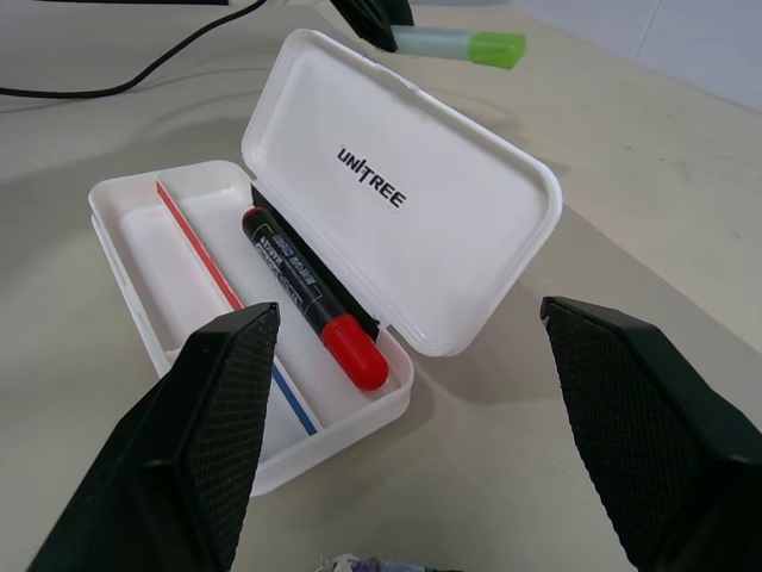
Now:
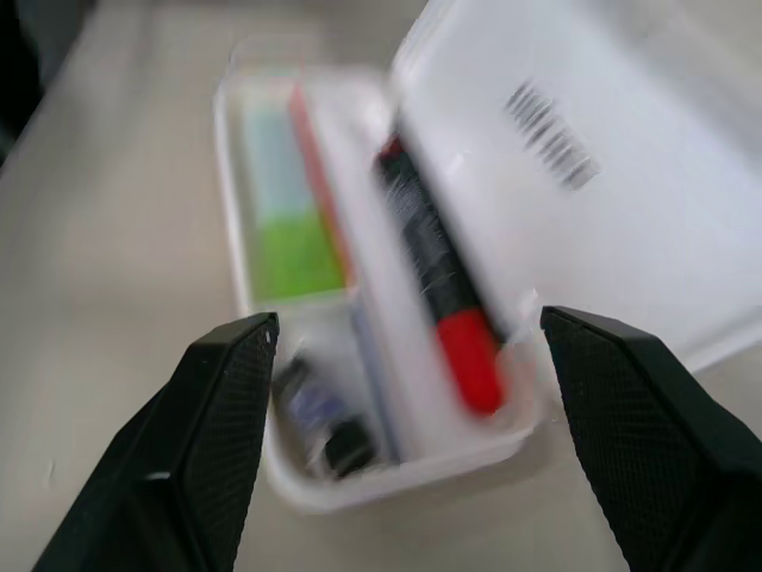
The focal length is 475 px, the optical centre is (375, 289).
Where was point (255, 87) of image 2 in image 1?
[123, 187]
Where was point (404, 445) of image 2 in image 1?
[315, 425]
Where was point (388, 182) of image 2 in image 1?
[257, 239]
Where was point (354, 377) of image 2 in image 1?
hidden
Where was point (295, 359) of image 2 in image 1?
hidden
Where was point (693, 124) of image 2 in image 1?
[451, 151]
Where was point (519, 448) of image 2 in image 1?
[406, 407]
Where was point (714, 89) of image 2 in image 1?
[456, 128]
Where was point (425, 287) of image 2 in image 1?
[305, 309]
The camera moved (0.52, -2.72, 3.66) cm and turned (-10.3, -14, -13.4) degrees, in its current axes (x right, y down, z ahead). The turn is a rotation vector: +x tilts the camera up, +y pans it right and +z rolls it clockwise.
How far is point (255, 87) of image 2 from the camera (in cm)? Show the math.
Same point in image 1: (123, 187)
Lens distortion: small
With the camera's turn undone = (123, 187) rotated by (10.3, 14, 13.4) degrees = (284, 64)
Shift in x = 284 − 255 = 29 px
Pixels from centre = 284 − 375 = -91 px
Depth = (focal length × move right − pixels from centre × move ahead) ÷ shift = (475 × 0.52 − (-91) × 3.66) ÷ 29 = (247 − (-333.06)) ÷ 29 = 580.06 ÷ 29 = 20.0 cm
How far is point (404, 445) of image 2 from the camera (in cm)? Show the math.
Same point in image 1: (315, 425)
Lens distortion: small
With the camera's turn undone = (315, 425) rotated by (10.3, 14, 13.4) degrees = (412, 332)
Shift in y = 332 − 445 = -113 px
Pixels from centre = 332 − 289 = 43 px
Depth = (focal length × move down − pixels from centre × move ahead) ÷ shift = (475 × (-2.72) − 43 × 3.66) ÷ (-113) = (-1292 − 157.38) ÷ (-113) = -1449.38 ÷ (-113) = 12.8 cm
